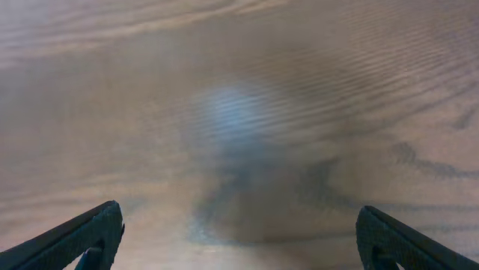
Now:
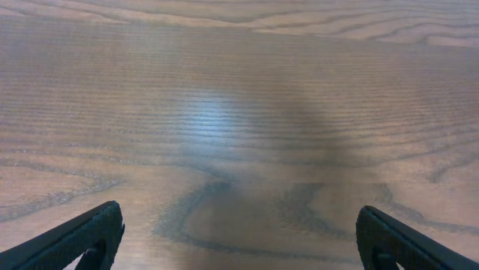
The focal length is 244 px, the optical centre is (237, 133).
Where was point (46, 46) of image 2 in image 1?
[46, 86]
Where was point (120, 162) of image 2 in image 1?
[137, 181]
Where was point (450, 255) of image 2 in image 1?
on the gripper
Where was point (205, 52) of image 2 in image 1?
[192, 50]
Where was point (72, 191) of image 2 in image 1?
hidden
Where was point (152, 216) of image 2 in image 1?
[177, 225]
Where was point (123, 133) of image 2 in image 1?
[134, 153]
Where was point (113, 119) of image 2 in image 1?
[122, 142]
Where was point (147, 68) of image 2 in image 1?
[141, 83]
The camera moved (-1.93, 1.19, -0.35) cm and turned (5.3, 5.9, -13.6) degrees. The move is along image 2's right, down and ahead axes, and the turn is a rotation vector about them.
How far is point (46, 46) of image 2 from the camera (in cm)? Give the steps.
Match in image 1: (46, 86)
Lens distortion: small
Without the rotation = (46, 86) rotated by (-5.3, -5.9, 13.6) degrees = (23, 57)
Shift in x = 23 - 46 = -23 px
Pixels from centre = 23 - 237 = -214 px
Depth = (focal length * move right - pixels from centre * move ahead) / shift = (244 * (-1.93) - (-214) * (-0.35)) / (-23) = (-470.92 - 74.9) / (-23) = -545.82 / (-23) = 23.7 cm
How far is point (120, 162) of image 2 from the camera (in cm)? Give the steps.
Match in image 1: (137, 181)
Lens distortion: small
Without the rotation = (137, 181) rotated by (-5.3, -5.9, 13.6) degrees = (92, 178)
Shift in x = 92 - 120 = -28 px
Pixels from centre = 92 - 237 = -145 px
Depth = (focal length * move right - pixels from centre * move ahead) / shift = (244 * (-1.93) - (-145) * (-0.35)) / (-28) = (-470.92 - 50.75) / (-28) = -521.67 / (-28) = 18.6 cm
